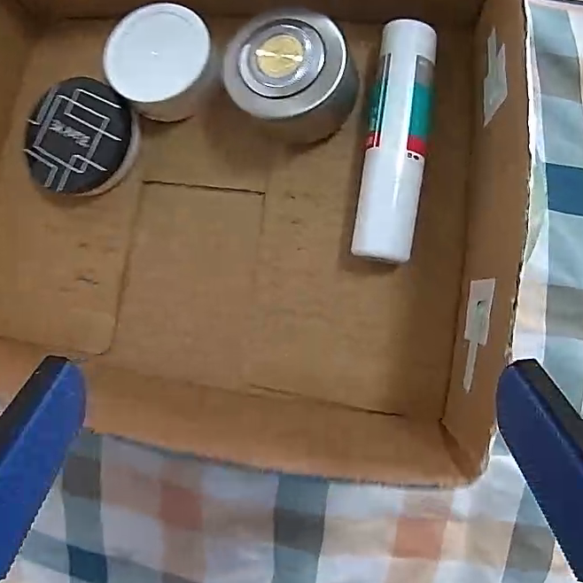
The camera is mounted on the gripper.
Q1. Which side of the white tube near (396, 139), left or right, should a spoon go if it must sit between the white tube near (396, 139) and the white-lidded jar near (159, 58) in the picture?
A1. Left.

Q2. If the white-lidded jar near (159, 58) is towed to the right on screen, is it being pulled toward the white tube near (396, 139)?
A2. Yes.

